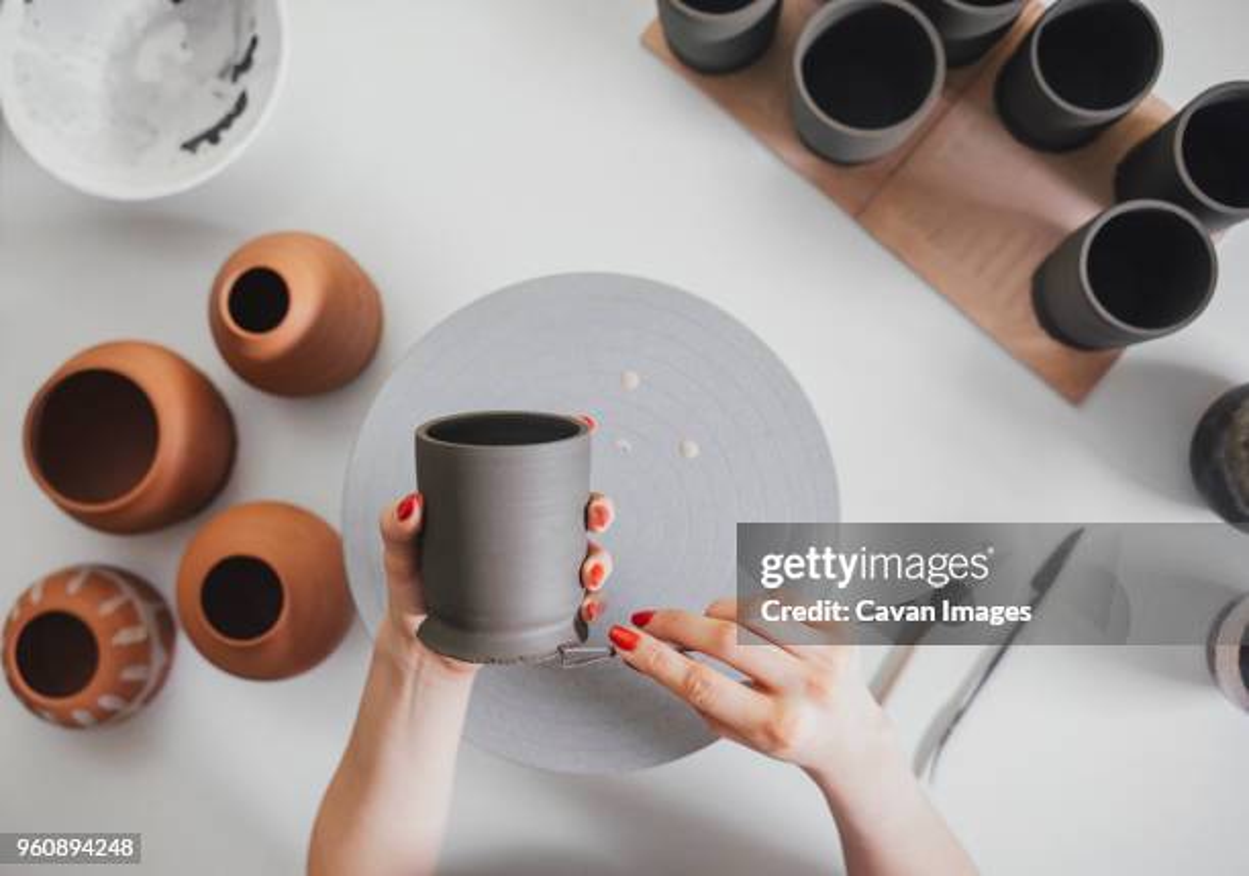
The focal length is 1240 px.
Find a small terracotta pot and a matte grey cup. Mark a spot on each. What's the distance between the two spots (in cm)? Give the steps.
Small terracotta pot: at (129, 438), depth ~ 69.4 cm
Matte grey cup: at (503, 533), depth ~ 48.9 cm
Offset across the image ~ 23.3 cm
Depth offset = 69.4 - 48.9 = 20.5 cm
Straight-line distance = sqrt(offset across the image**2 + depth offset**2) = sqrt(23.3**2 + 20.5**2) = 31.0 cm
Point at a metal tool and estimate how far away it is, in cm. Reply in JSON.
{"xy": [992, 664], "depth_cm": 67.2}
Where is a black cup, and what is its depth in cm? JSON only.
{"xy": [1127, 276], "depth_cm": 67.3}
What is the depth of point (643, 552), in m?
0.60
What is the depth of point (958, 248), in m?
0.68
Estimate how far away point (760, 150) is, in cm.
70.1
